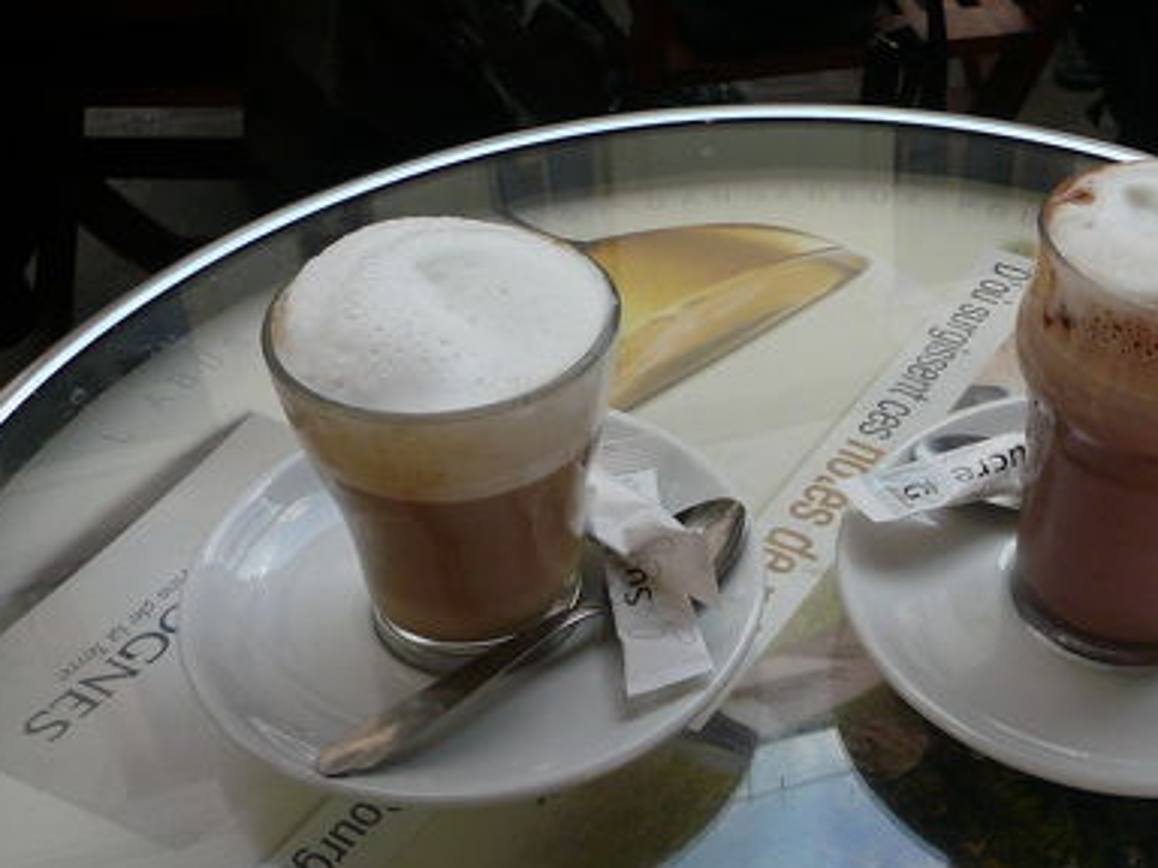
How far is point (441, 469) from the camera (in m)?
0.364
